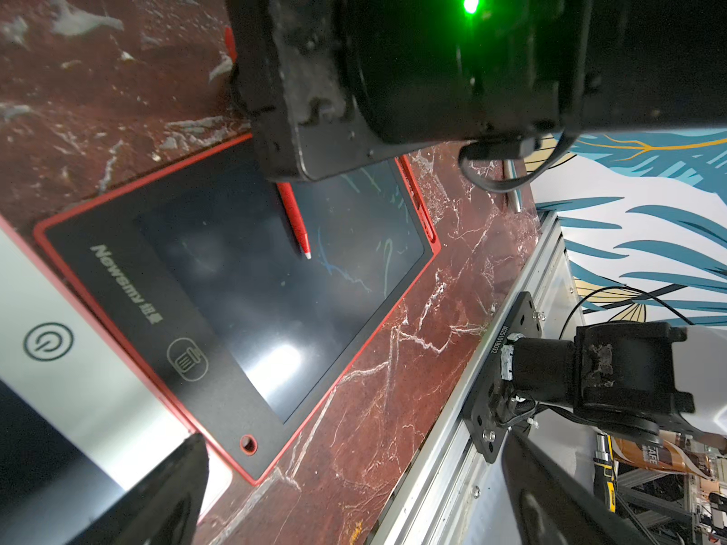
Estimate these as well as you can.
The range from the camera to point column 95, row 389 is 11.4 centimetres.
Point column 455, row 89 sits 7.7 centimetres from the camera.
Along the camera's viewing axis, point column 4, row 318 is 10.0 centimetres out.
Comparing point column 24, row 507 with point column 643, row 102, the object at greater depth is point column 24, row 507.
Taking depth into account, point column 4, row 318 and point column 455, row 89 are 15.7 centimetres apart.
